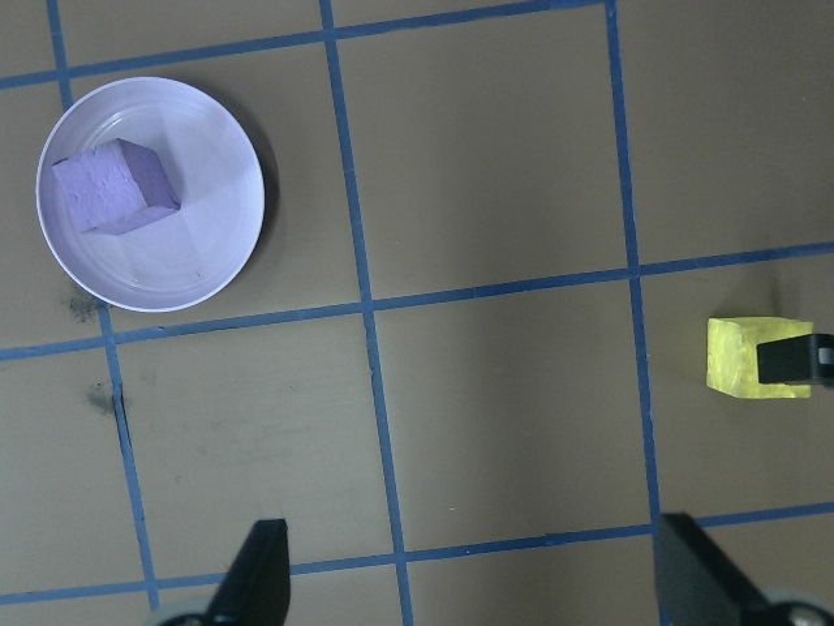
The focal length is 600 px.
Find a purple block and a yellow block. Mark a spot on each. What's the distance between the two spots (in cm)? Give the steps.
Purple block: at (114, 185), depth ≈ 47.8 cm
Yellow block: at (734, 338), depth ≈ 49.6 cm
Offset in the image plane ≈ 51.6 cm
Depth offset = 49.6 - 47.8 = 1.8 cm
Total distance = √(offset in the image plane² + depth offset²) = √(51.6² + 1.8²) = 51.6 cm
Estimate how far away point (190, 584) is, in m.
0.572
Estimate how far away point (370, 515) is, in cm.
56.3
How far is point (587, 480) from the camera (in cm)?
55.6
